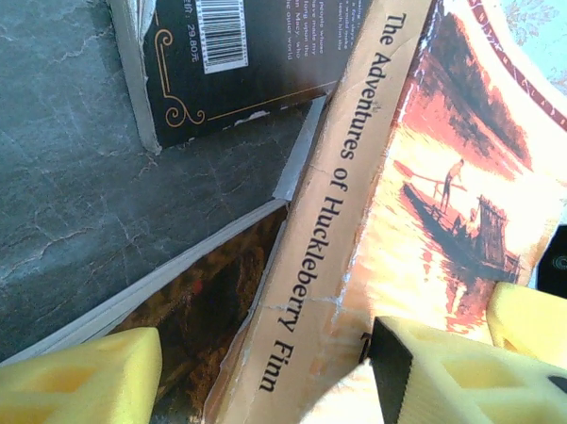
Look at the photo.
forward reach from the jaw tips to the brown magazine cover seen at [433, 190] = 2.6 cm
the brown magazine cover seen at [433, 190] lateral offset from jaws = 4.7 cm right
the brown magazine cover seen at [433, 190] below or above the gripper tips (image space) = above
